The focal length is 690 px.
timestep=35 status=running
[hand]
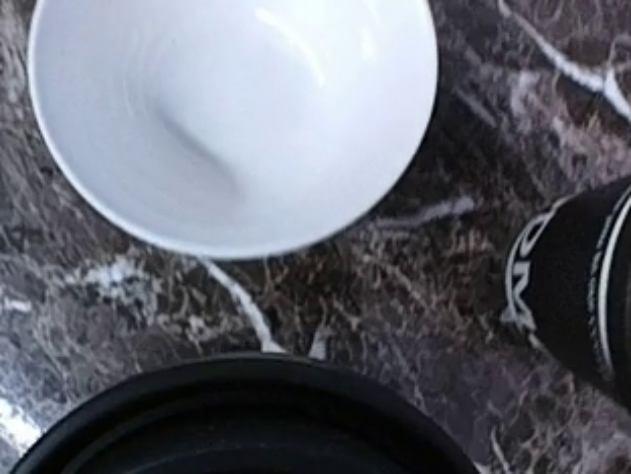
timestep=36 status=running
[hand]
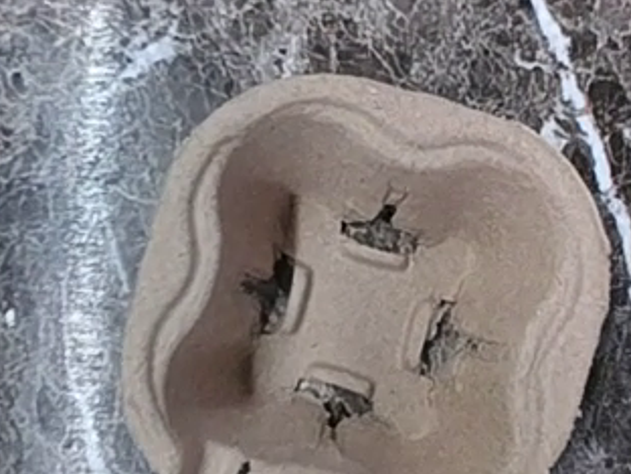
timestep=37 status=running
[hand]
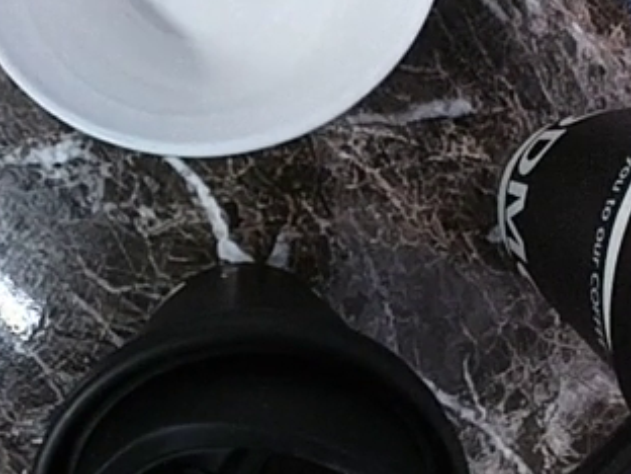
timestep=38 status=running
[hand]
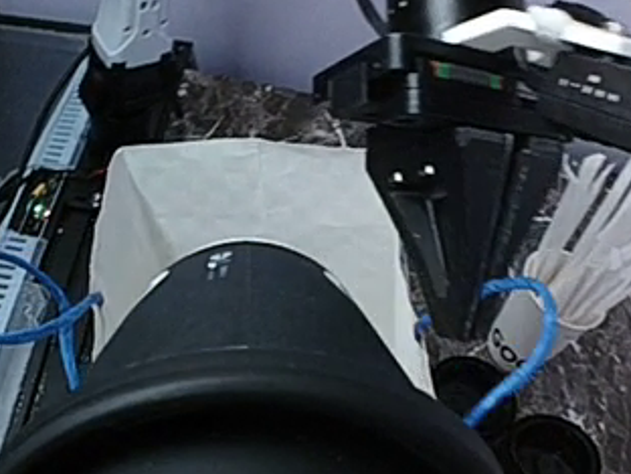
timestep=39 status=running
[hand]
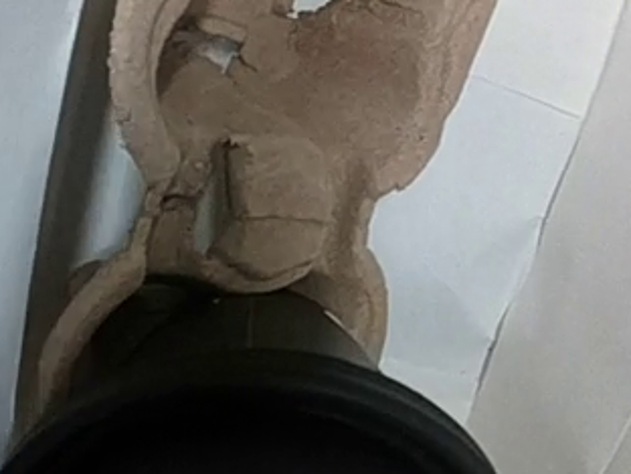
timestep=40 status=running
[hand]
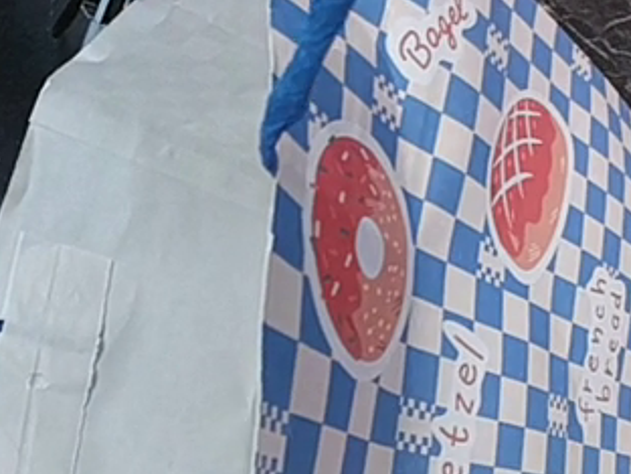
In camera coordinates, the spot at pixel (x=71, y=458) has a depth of 24.0 centimeters.
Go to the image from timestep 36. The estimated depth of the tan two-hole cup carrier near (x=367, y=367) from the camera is 19.2 centimeters.
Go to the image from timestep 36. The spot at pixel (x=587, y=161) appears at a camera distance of 19.9 centimeters.
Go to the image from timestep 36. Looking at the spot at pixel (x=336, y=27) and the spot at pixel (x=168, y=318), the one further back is the spot at pixel (x=336, y=27).
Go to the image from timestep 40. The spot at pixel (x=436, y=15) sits 16.9 centimeters from the camera.
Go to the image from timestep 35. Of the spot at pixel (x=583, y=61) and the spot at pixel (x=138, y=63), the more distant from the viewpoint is the spot at pixel (x=583, y=61).
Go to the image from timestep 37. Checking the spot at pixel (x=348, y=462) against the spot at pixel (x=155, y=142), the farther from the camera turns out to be the spot at pixel (x=155, y=142).
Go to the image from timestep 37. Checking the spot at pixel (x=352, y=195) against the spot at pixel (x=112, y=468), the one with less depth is the spot at pixel (x=112, y=468).
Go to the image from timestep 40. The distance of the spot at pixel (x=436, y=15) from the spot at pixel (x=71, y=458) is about 19.8 centimeters.
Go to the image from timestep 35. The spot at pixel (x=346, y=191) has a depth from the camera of 20.1 centimeters.
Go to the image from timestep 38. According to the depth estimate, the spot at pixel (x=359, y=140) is 82.5 centimeters from the camera.
